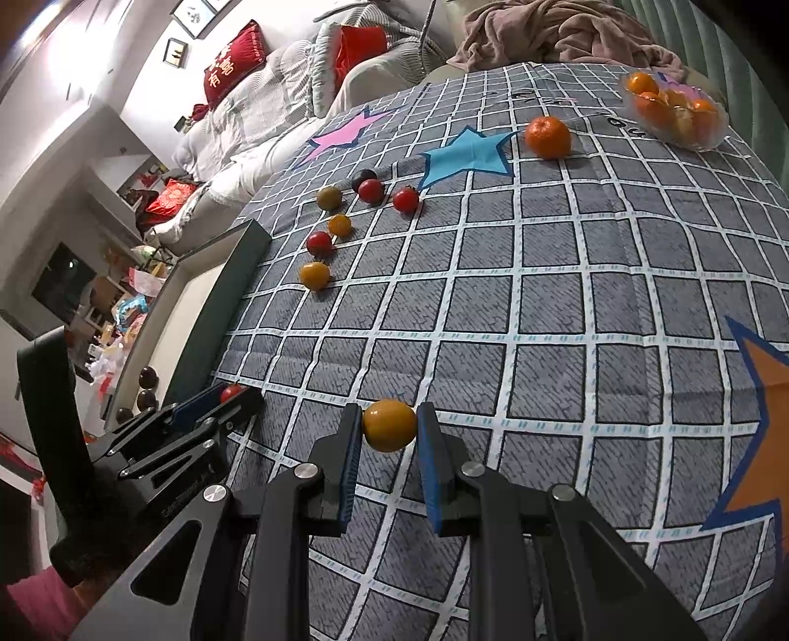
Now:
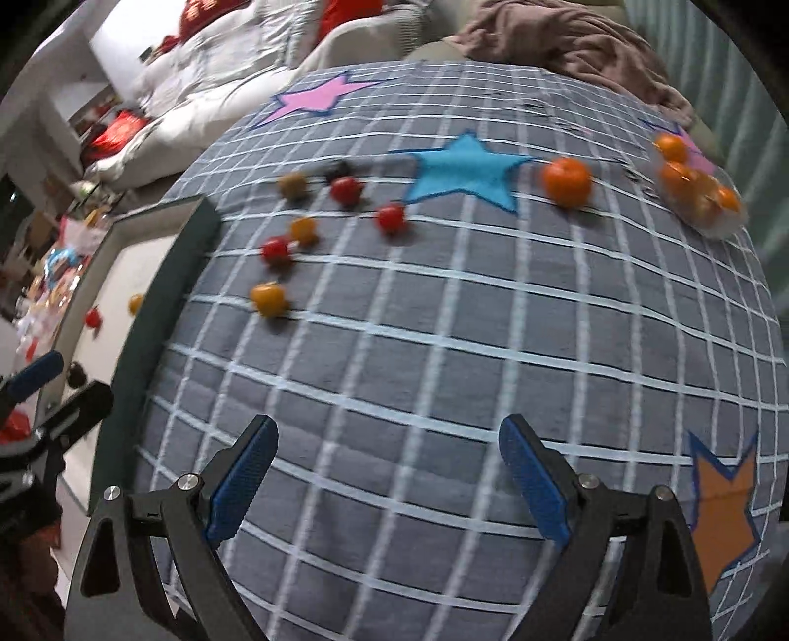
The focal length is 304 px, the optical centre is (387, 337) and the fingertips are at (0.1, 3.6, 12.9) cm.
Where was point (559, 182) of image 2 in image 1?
[538, 138]
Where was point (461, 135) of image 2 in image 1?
[463, 131]
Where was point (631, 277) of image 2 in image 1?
[622, 193]
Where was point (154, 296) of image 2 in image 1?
[214, 299]
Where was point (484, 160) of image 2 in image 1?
[480, 144]
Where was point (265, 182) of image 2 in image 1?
[308, 202]
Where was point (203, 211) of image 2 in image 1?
[254, 229]
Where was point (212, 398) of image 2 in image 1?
[269, 359]
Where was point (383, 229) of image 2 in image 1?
[402, 210]
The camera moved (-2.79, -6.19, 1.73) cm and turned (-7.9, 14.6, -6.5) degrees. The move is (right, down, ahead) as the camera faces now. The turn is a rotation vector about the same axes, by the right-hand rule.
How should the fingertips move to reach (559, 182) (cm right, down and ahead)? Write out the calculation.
Same point in image 1: (538, 138)
Lens distortion: too large to triangulate
Estimated depth ~ 16.3 cm
Right of the camera ~ 11.8 cm
Down from the camera ~ -10.6 cm
Offset = (right, down, depth) - fingertips = (11.8, -10.6, 16.3) - (0.1, 3.6, 12.9) = (11.7, -14.2, 3.4) cm
Between the fingers? no
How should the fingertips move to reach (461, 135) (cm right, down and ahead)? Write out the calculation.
Same point in image 1: (463, 131)
Lens distortion: too large to triangulate
Estimated depth ~ 23.6 cm
Right of the camera ~ 7.1 cm
Down from the camera ~ -19.2 cm
Offset = (right, down, depth) - fingertips = (7.1, -19.2, 23.6) - (0.1, 3.6, 12.9) = (7.0, -22.8, 10.7) cm
Between the fingers? no
